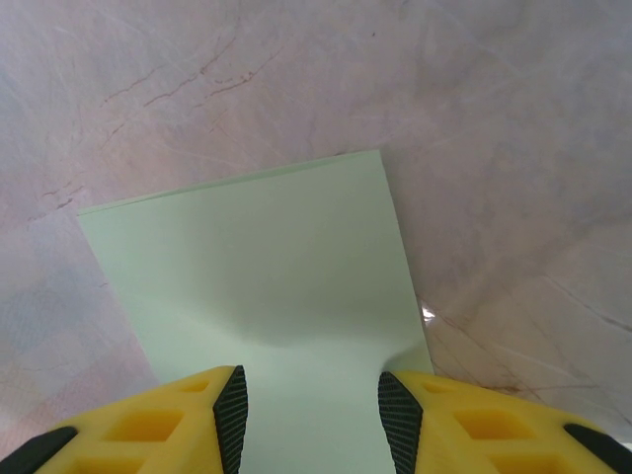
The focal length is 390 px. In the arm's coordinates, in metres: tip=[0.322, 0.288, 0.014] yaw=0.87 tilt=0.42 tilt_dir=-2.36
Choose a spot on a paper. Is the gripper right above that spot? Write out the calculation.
Paper: pixel (273, 272)
Spot straight below the gripper: (326, 369)
Error right in the image ≈ -0.013 m
Error up in the image ≈ 0.026 m
Image right, in the arm's axes = (cos(yaw), sin(yaw)) = (cos(0.87), sin(0.87)) = (0.645, 0.764)
Image up, in the arm's axes = (-sin(yaw), cos(yaw)) = (-0.764, 0.645)
Move = error right · image right + error up · image up = -0.013 · (0.645, 0.764) + 0.026 · (-0.764, 0.645) = (-0.028, 0.007) m
Target = tip + move = (0.322, 0.288) + (-0.028, 0.007) = (0.294, 0.295) m
Distance to move = √((-0.028)² + 0.007²) = 0.029 m
Lined up (within 0.02 m)? 0.029 ≥ 0.02, so no
